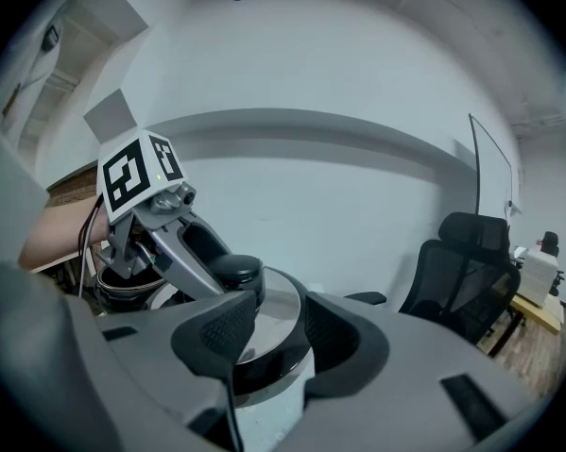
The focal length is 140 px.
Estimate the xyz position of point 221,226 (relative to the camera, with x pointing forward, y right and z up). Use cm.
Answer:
(65.6, -29.5, -0.1)

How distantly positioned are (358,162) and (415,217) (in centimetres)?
49.5

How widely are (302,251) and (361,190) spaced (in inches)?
16.55

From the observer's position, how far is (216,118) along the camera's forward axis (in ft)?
1.55

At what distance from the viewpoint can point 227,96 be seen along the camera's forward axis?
0.41m

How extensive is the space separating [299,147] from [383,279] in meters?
0.88

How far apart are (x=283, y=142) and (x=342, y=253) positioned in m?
0.61

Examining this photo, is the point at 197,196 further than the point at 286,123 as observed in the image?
Yes

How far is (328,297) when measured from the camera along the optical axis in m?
0.10

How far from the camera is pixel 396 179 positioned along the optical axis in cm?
63.1

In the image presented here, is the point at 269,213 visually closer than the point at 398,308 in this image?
Yes

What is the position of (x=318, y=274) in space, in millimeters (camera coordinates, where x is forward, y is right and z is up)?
(706, 185, -249)

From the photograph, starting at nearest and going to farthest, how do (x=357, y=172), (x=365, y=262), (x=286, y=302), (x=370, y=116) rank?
(x=286, y=302) → (x=370, y=116) → (x=357, y=172) → (x=365, y=262)

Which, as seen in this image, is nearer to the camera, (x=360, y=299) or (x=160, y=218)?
(x=160, y=218)

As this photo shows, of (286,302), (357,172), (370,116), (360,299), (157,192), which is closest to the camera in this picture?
(157,192)

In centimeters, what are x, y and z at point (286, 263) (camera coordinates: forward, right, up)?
(69.2, 1.8, -18.7)

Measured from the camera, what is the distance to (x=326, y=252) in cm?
68.7

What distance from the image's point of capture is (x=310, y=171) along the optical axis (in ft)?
2.04

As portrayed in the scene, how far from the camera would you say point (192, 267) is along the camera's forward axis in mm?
116

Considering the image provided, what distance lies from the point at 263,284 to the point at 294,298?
0.04m

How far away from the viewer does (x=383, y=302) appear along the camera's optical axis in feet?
1.78

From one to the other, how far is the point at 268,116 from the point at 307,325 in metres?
0.65

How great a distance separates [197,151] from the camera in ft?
1.94
